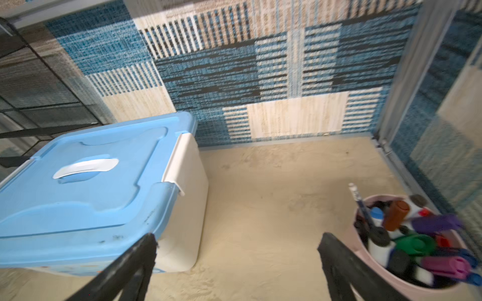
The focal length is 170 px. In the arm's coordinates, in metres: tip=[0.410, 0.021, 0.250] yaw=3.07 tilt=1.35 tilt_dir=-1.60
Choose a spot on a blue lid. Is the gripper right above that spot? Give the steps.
Blue lid: at (77, 216)
Going straight down, the gripper lands: below the image
Offset right in the image ≈ -0.204 m
Offset up in the image ≈ 0.070 m
Image right, in the arm's axes = (cos(yaw), sin(yaw)) = (cos(3.07), sin(3.07)) = (-0.997, 0.072)
Image up, in the arm's axes = (-sin(yaw), cos(yaw)) = (-0.072, -0.997)
Move = offset right × image right + offset up × image up = -0.204 × (-0.997, 0.072) + 0.070 × (-0.072, -0.997) = (0.198, -0.084) m
Goal = tip + move = (0.410, 0.021) + (0.198, -0.084) = (0.608, -0.063) m
Distance to move = √(0.198² + (-0.084)²) = 0.215 m
Lined up (within 0.02 m)? 0.215 ≥ 0.02, so no
